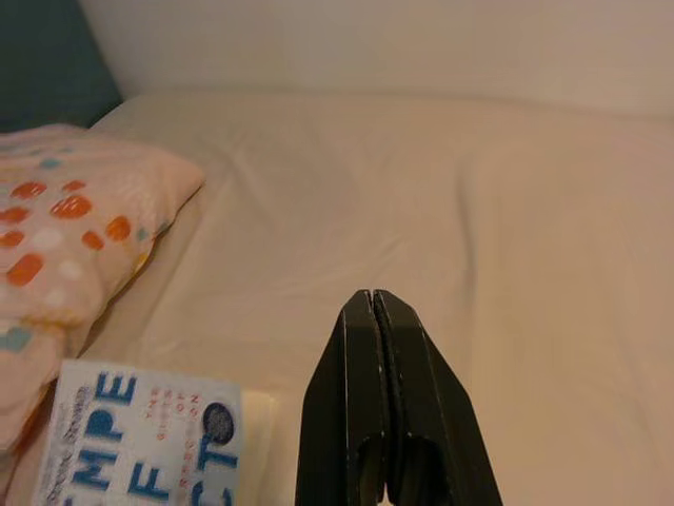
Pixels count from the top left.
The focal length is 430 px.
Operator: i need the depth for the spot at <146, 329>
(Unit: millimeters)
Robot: 507mm from the camera.
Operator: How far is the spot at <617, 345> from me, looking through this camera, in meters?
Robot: Somewhere near 0.436m.
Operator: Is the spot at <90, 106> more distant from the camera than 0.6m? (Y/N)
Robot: Y
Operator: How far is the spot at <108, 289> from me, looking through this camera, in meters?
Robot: It's 0.504m away.
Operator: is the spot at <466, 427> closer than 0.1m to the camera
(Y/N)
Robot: Y
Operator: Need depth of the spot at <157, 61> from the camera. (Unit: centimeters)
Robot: The depth is 92.0cm.
